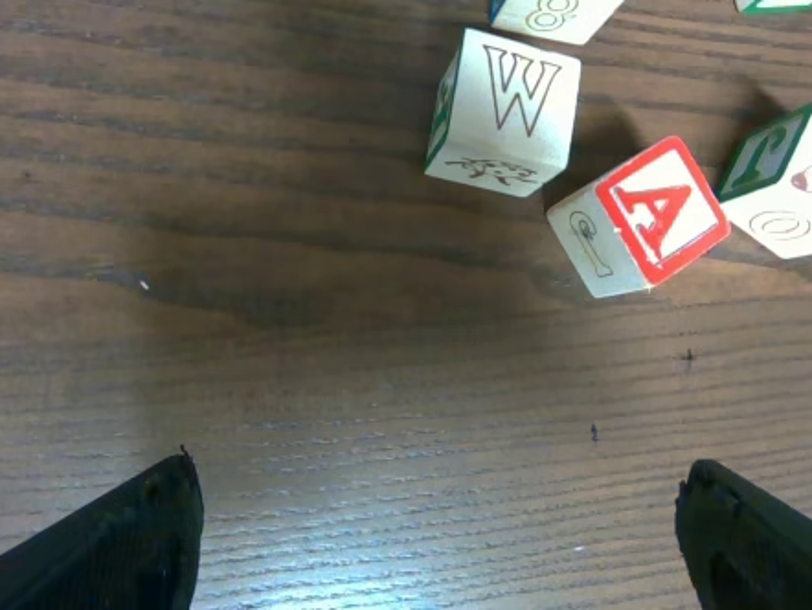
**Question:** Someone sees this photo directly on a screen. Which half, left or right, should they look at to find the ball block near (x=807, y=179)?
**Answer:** right

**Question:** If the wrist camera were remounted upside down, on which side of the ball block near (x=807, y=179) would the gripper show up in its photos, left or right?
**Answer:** right

